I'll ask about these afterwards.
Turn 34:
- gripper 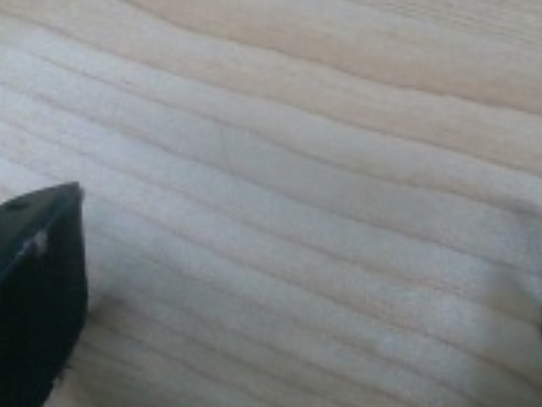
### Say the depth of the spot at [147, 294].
It's about 104 mm away.

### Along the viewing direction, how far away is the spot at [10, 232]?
That's 73 mm.

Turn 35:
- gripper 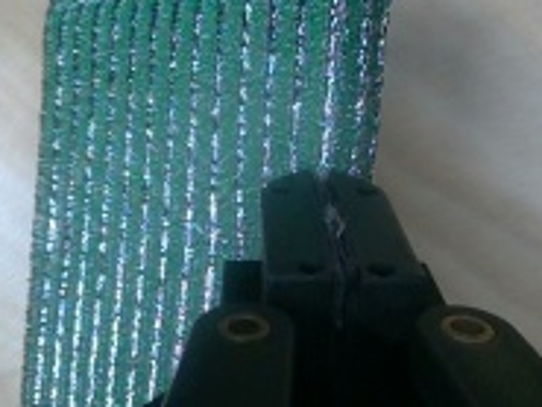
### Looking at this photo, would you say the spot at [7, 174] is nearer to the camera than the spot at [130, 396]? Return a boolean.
false

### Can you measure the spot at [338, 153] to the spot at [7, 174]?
It comes to 99 mm.

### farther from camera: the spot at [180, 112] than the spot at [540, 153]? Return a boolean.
false

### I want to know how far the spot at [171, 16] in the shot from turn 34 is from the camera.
Estimated at 133 mm.

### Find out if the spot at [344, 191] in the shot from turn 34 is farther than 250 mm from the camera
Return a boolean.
false

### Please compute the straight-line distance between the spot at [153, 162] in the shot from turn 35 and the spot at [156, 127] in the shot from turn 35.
Best guess: 8 mm.

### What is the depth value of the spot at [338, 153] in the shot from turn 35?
117 mm from the camera.

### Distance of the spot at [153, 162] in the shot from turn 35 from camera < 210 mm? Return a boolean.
true

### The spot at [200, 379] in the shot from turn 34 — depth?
The camera is 98 mm from the spot at [200, 379] in the shot from turn 34.

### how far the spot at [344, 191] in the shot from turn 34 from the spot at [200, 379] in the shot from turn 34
Straight line: 41 mm.

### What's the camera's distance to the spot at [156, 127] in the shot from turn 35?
I'd estimate 140 mm.

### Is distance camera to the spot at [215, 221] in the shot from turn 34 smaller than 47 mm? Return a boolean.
false

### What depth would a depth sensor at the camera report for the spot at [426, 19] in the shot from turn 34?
I'd say 134 mm.

